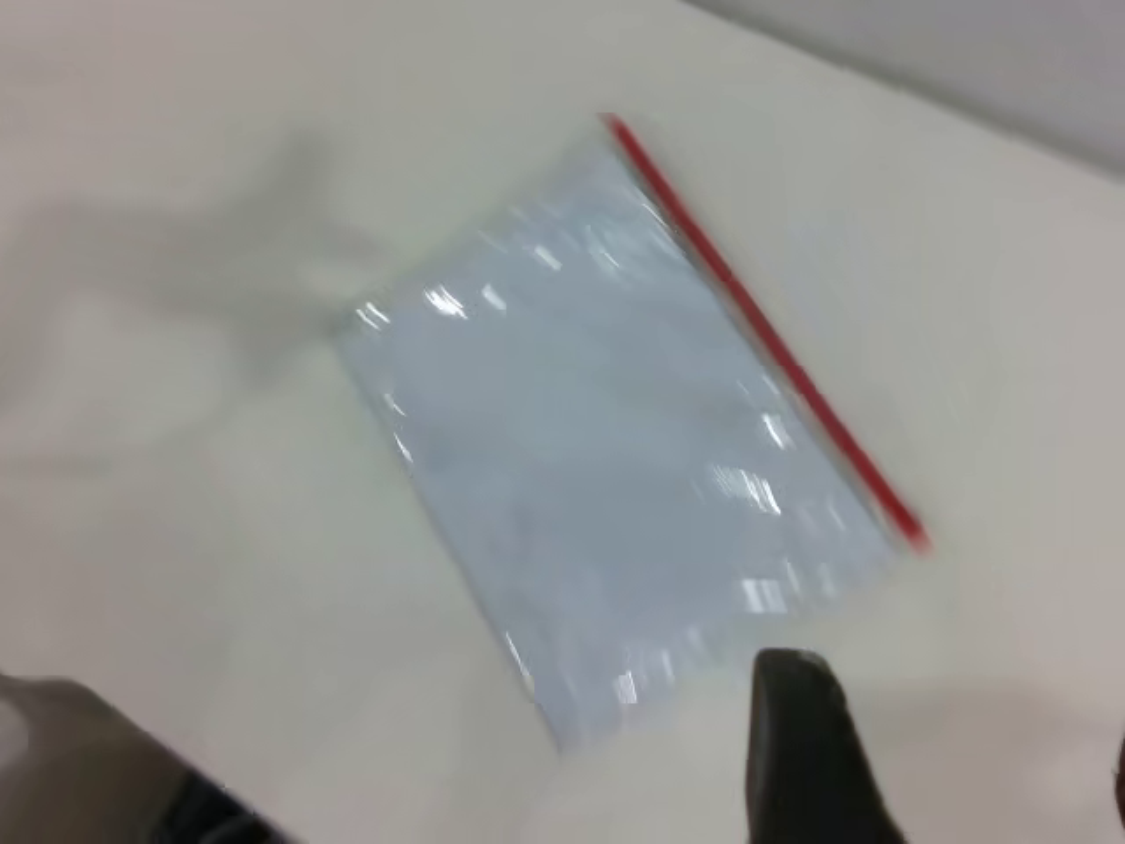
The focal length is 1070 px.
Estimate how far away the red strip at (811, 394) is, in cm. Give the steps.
Actual span ≈ 33.9 cm
Endpoints: (606, 116), (924, 547)
Apparent span = √((924 − 606)² + (547 − 116)²) = 536 px
Distance from the camera = focal length × actual span ÷ apparent span = 1070 × 33.9 ÷ 536 = 67.7 cm
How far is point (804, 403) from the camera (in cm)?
62.6
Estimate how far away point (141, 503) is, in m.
0.693
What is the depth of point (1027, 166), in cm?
64.3
